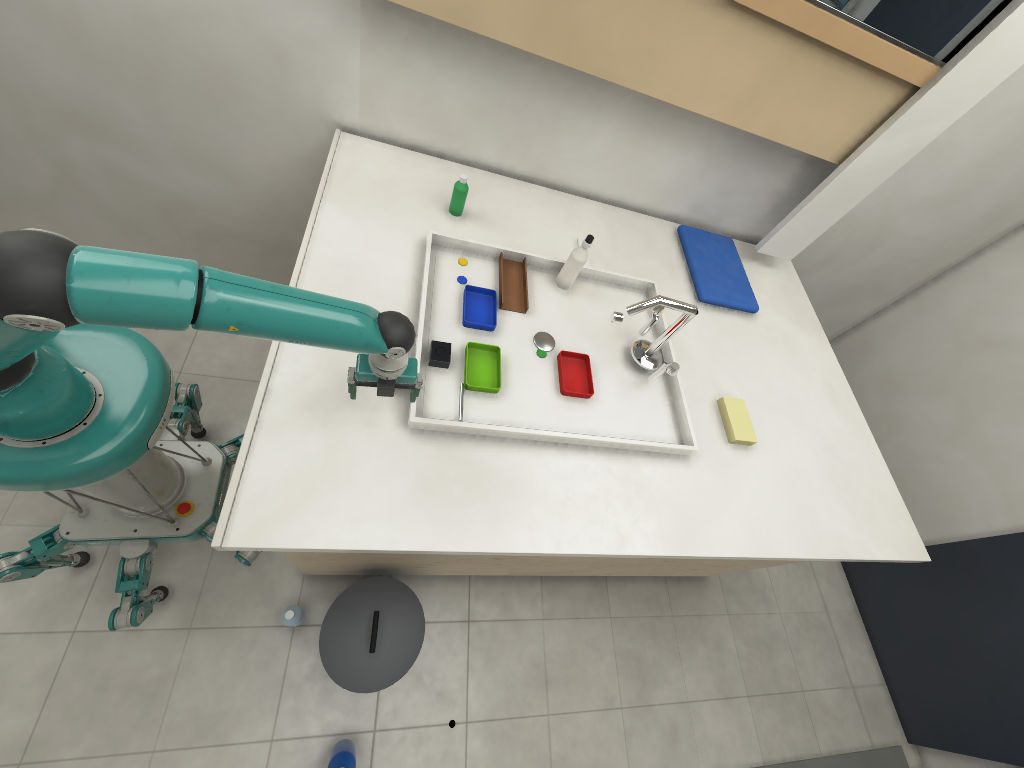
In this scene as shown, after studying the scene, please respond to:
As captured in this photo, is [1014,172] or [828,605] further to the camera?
[828,605]

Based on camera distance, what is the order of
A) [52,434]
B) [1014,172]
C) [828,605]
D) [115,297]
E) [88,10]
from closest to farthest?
[115,297]
[52,434]
[88,10]
[1014,172]
[828,605]

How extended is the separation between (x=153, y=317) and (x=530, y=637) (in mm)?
1635

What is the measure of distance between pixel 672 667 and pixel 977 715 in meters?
1.22

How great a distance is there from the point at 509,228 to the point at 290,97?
0.76 metres

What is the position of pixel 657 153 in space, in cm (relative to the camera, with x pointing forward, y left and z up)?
(148.9, -50.5, 80.0)

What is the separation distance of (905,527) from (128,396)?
2.06 meters

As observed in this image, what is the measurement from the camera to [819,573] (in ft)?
7.23

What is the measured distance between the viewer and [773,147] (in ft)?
4.86

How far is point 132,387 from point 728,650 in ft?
7.51

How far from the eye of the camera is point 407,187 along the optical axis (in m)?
1.34

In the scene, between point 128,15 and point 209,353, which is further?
point 209,353

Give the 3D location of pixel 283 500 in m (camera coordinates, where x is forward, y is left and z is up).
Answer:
(0.824, 0.439, -0.224)

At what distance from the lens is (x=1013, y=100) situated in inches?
53.70

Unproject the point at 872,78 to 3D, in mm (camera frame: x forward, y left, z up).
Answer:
(1187, -997, 845)

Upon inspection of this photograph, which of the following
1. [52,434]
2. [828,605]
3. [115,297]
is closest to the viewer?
[115,297]

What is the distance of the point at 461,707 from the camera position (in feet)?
4.85

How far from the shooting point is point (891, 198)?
1.68 m

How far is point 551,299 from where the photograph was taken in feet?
4.27

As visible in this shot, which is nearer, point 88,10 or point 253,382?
point 88,10

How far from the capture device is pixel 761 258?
1.80 metres

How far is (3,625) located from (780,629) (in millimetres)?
2847

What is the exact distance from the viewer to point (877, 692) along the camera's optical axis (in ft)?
6.52
